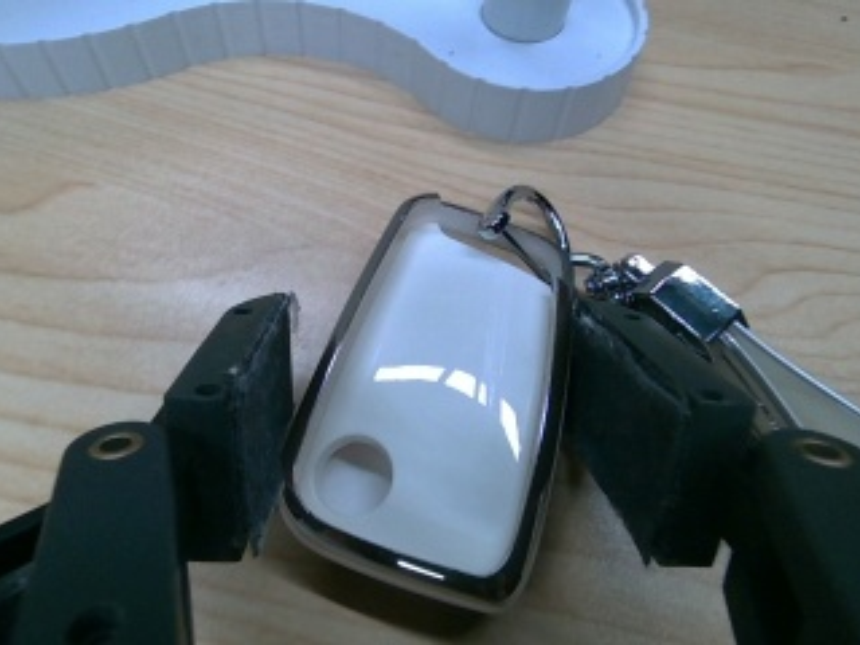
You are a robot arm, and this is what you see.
> How far from the camera would you say the white key fob at [434, 404] is? Give it in centimetres. Format: JSON
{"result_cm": 9.6}
> Verify: width of the white key fob at [434, 404] > 1.7cm? Format: JSON
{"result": true}
